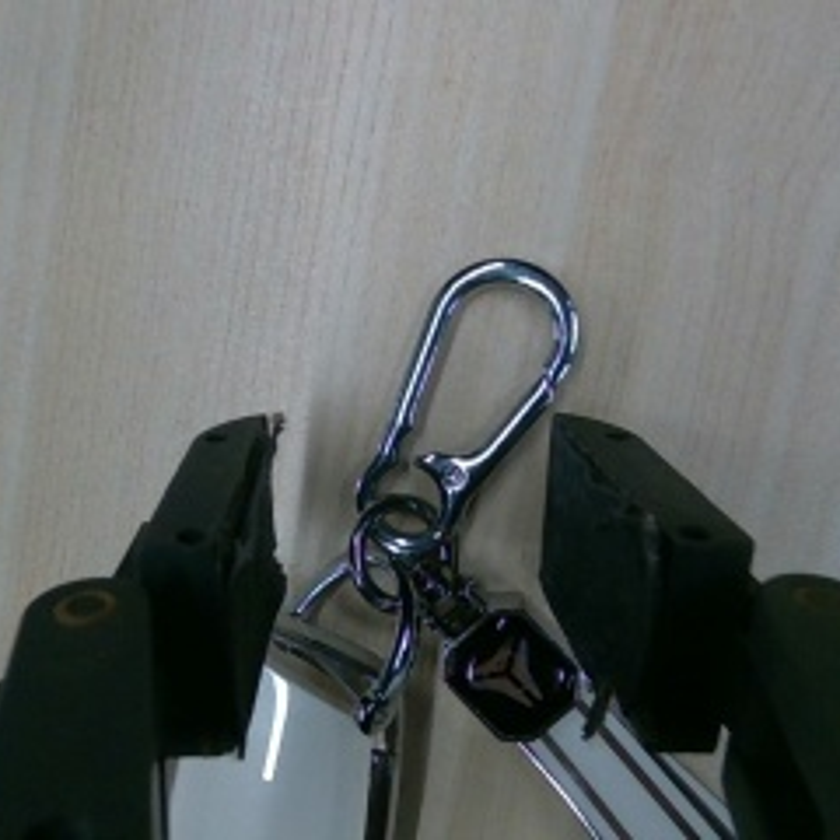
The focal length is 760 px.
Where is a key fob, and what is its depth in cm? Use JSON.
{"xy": [509, 673], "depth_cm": 10.9}
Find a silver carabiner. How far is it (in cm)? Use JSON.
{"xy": [460, 474], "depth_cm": 11.1}
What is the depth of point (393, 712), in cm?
11.1
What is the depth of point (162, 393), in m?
0.123
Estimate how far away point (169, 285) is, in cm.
12.1
